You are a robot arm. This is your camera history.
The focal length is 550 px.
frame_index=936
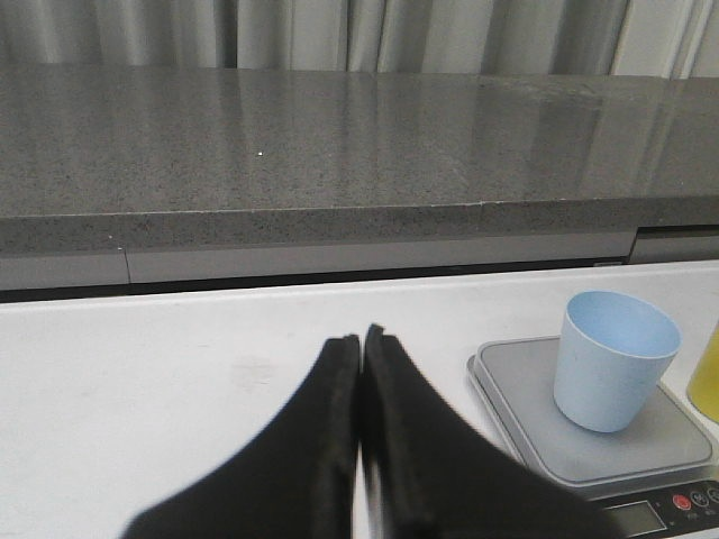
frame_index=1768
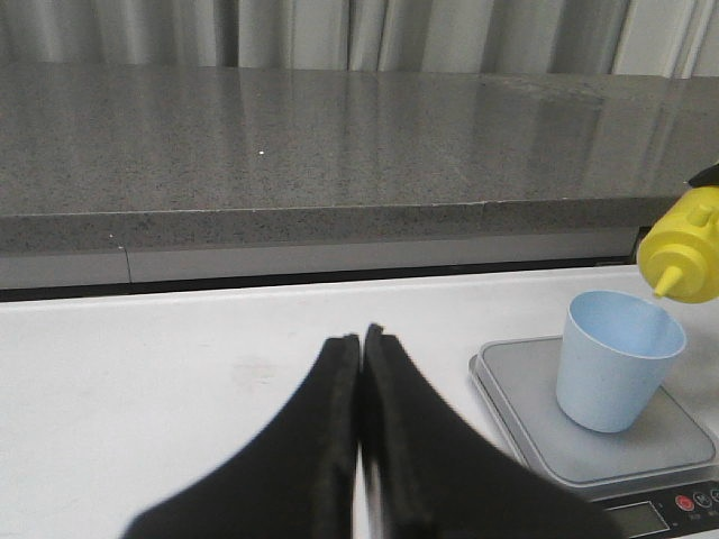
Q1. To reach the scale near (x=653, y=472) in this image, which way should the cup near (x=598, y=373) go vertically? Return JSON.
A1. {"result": "down"}

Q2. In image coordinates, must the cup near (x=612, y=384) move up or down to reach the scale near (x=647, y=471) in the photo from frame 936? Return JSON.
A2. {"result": "down"}

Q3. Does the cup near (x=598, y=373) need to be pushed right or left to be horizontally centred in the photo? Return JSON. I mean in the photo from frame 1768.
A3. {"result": "left"}

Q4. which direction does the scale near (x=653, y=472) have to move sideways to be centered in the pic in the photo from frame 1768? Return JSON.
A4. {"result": "left"}

